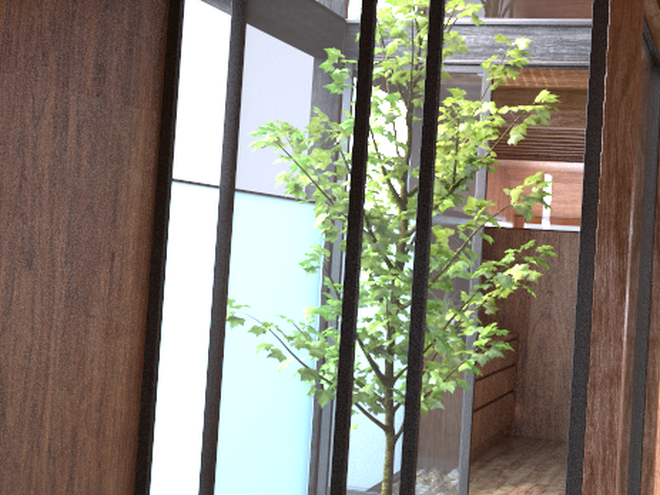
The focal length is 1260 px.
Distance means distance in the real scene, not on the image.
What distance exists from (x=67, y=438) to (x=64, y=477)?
0.12 meters

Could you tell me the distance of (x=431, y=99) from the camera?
167 inches

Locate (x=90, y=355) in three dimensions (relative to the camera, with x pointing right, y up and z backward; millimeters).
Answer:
(-780, -352, -4135)

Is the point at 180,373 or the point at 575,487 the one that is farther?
the point at 180,373

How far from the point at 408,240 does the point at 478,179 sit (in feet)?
6.72

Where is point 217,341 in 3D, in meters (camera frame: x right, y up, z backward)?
(-0.39, -0.33, -4.44)

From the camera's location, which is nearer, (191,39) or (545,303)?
(191,39)

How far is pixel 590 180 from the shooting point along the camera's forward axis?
407cm

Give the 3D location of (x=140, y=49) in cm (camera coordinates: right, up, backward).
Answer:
(-65, 68, -432)

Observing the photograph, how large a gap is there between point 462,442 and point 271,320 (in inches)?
85.8

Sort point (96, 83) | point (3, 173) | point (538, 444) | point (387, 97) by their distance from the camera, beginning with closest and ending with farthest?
1. point (3, 173)
2. point (96, 83)
3. point (387, 97)
4. point (538, 444)

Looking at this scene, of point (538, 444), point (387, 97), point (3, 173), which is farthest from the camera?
point (538, 444)

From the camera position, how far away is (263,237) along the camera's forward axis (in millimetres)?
4396

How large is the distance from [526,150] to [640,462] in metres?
3.82

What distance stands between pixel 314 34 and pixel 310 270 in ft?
2.67

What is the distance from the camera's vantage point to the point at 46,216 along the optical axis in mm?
3812

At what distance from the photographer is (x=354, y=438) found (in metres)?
4.33

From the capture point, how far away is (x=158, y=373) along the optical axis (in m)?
4.51

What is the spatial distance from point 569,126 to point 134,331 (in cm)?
374

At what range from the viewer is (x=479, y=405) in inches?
322

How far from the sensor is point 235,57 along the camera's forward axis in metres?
4.44

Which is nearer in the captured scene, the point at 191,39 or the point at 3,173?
the point at 3,173

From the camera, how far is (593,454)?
4005mm
